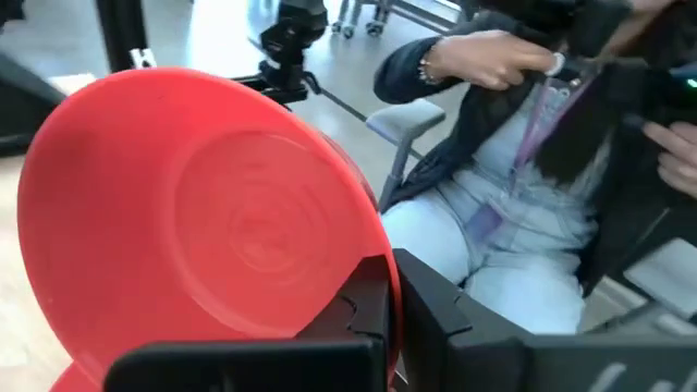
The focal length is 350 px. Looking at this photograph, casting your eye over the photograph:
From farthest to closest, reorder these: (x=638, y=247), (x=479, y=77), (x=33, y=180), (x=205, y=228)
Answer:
(x=638, y=247), (x=479, y=77), (x=205, y=228), (x=33, y=180)

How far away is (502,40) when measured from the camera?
445 mm

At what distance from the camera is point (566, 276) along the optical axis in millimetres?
612

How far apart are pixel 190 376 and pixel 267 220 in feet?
0.342

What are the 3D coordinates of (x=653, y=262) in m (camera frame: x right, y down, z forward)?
(0.473, 0.099, 0.545)

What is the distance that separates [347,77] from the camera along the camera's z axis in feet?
9.491

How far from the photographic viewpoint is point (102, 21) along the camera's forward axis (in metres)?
0.366

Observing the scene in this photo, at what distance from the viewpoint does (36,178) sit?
0.108 metres

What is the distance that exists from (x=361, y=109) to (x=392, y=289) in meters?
2.512

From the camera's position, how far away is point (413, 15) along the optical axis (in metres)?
3.575

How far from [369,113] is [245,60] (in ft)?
3.545

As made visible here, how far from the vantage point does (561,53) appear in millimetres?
426

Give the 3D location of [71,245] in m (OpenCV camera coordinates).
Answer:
(-0.096, 0.016, 0.120)

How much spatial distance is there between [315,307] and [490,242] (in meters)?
0.586

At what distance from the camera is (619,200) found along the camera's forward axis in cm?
56.4

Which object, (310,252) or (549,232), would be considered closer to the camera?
(310,252)

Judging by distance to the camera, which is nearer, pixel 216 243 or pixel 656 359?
pixel 656 359

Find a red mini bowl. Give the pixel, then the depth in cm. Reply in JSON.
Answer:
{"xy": [206, 218], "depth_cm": 14.1}
